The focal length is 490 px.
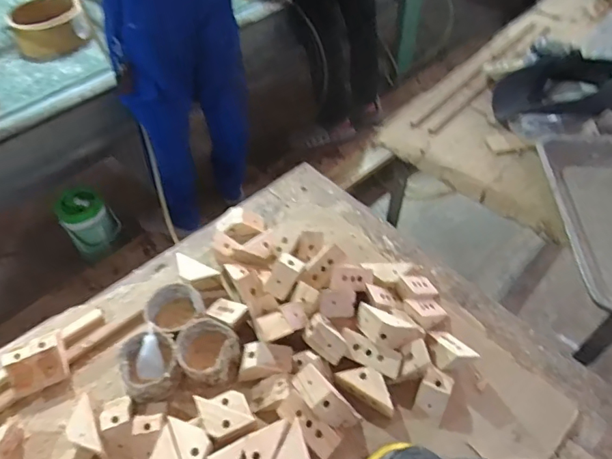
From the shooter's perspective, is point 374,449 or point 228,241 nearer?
point 374,449

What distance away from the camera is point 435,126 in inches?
42.33

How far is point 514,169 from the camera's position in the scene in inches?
40.33

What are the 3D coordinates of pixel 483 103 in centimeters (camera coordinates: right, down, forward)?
(40.7, -28.9, 113.4)

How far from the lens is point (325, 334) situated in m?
0.678

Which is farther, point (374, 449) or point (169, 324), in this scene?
point (169, 324)

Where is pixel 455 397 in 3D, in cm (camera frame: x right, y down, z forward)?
(20.1, 22.6, 67.7)

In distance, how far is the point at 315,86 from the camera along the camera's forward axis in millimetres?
1932

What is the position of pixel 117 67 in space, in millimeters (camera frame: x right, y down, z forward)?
(-537, -461, 1356)

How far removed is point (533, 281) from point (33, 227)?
195.4 cm

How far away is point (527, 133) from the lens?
102.1 cm

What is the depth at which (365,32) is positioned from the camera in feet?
6.460

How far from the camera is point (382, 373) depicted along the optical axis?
674 millimetres

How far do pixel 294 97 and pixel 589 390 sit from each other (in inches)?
61.14

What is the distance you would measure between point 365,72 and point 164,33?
0.990 meters

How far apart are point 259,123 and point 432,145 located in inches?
49.66

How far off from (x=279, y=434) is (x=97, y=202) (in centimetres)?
135.4

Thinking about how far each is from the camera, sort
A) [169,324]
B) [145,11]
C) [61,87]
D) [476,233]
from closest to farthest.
[169,324] → [145,11] → [61,87] → [476,233]

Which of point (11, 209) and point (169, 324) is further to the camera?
point (11, 209)

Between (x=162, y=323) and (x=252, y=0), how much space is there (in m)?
1.403

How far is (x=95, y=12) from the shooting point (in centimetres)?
147.2

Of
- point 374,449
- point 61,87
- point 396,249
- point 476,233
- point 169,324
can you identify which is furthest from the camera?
point 476,233

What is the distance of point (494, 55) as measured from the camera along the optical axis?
1.269m
